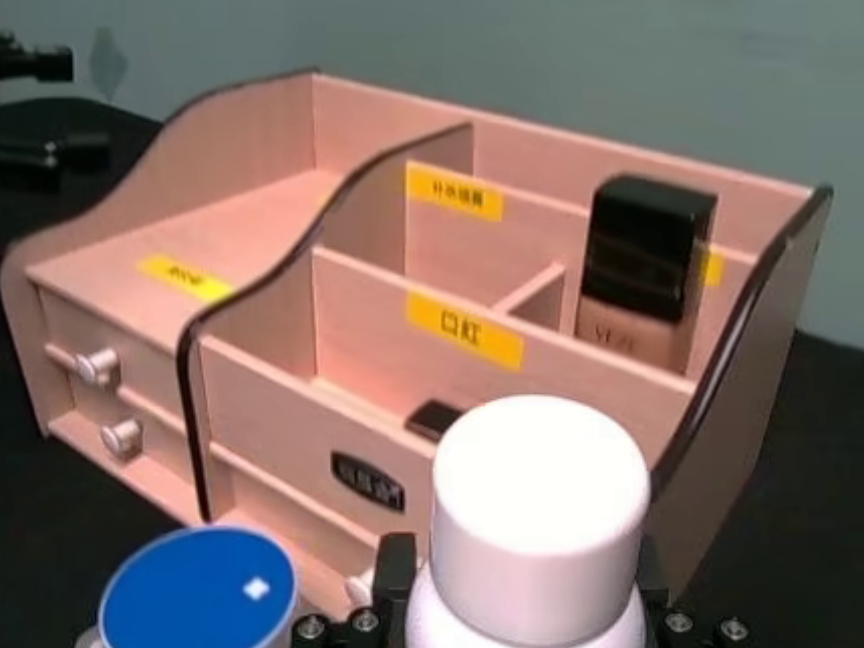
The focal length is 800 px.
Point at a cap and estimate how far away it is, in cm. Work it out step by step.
Pixel: (540, 481)
Edge pixels: (534, 647), (545, 397)
Span in pixels = √((545 - 534)² + (647 - 397)²) = 250 px
Physical span ≈ 4.0 cm
Depth = focal length × physical span / span in pixels = 800 × 4.0 / 250 = 12.8 cm
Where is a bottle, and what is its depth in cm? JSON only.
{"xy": [528, 616], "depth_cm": 11.6}
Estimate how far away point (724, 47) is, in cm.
46.5
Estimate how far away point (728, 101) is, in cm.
47.5
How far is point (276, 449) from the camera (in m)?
0.274
